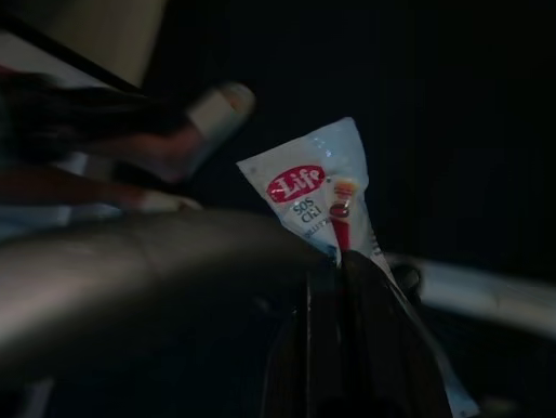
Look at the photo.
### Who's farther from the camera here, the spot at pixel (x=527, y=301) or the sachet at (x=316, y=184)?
The spot at pixel (x=527, y=301)

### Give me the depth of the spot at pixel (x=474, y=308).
Approximately 70.8 cm

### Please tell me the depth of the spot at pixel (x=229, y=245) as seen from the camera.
Approximately 16.3 cm

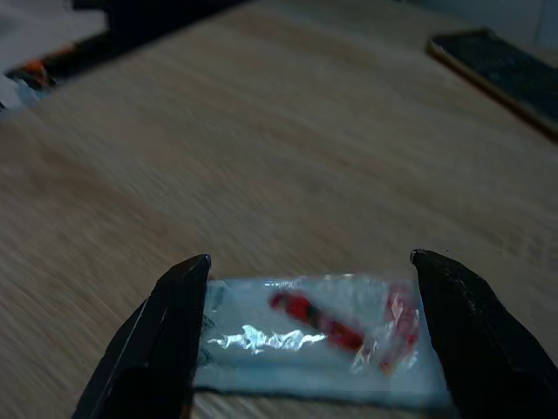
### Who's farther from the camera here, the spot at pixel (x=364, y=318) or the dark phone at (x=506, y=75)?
The dark phone at (x=506, y=75)

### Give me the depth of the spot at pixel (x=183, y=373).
Approximately 8.1 cm

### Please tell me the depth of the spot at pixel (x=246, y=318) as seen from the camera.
Approximately 10.4 cm

